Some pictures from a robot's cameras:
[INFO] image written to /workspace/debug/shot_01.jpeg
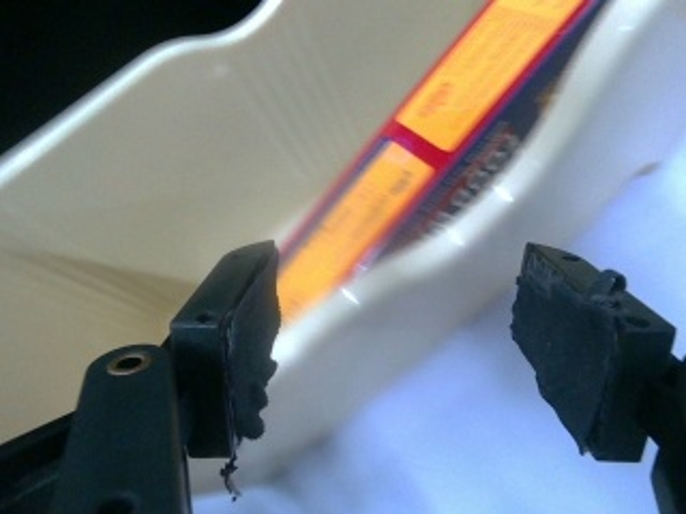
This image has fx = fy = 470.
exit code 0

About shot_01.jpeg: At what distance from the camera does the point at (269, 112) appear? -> about 0.272 m
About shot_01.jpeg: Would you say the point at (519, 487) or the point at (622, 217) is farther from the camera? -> the point at (622, 217)
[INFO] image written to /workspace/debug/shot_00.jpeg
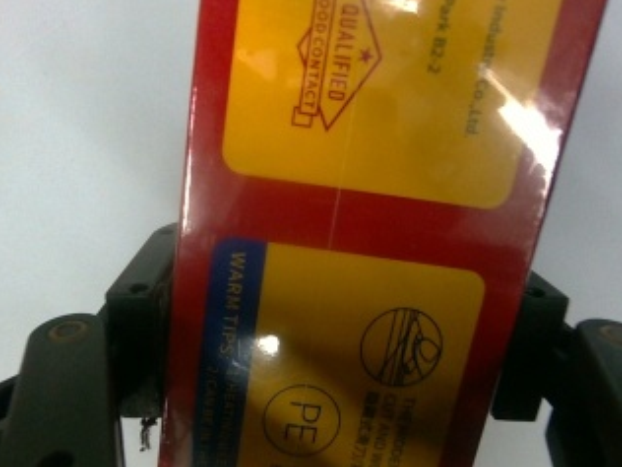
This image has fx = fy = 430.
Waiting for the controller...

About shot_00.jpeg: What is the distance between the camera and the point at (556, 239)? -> about 0.123 m
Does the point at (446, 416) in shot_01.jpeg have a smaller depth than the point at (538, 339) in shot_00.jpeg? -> no
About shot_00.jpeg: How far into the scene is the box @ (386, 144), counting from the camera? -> about 0.056 m
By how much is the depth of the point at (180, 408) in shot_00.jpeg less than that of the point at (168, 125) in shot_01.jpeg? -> 0.184 m
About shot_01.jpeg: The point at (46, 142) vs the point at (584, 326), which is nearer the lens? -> the point at (584, 326)
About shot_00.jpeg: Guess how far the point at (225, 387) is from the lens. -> about 0.063 m
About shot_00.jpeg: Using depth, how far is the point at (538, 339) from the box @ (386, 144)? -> about 0.043 m
